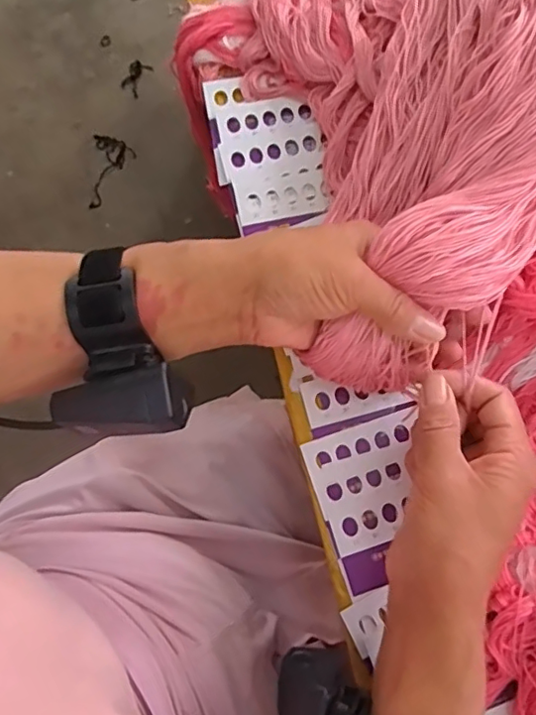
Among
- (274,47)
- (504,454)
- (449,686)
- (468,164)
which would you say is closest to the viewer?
(449,686)

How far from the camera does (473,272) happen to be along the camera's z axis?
290 mm

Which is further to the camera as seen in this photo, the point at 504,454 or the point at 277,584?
the point at 277,584

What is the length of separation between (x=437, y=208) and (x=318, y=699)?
10.15 inches

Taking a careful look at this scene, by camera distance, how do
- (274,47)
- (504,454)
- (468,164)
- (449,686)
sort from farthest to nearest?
(274,47)
(468,164)
(504,454)
(449,686)

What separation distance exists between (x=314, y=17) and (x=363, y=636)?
0.420m

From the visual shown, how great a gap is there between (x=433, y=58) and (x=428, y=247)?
0.464ft

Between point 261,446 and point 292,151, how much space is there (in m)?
0.232

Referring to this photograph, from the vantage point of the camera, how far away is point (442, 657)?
0.249 metres

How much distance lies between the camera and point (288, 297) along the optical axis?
0.290 metres

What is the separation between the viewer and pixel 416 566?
26.8cm

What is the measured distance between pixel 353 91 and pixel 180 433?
298 mm

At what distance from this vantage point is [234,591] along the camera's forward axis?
40.7cm

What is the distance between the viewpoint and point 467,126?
1.033 ft

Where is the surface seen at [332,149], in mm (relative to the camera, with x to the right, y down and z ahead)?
(48, -145, 391)

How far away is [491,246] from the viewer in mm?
292

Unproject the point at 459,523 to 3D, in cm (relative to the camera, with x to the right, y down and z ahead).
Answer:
(9.4, 8.1, 25.8)

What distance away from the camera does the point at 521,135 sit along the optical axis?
0.302 meters

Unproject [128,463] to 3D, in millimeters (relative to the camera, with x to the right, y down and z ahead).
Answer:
(-109, 87, 467)

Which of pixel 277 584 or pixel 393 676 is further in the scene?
pixel 277 584

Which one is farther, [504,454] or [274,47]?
[274,47]

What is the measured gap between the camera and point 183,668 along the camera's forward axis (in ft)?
1.095

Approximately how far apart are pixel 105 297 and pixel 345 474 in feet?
0.587
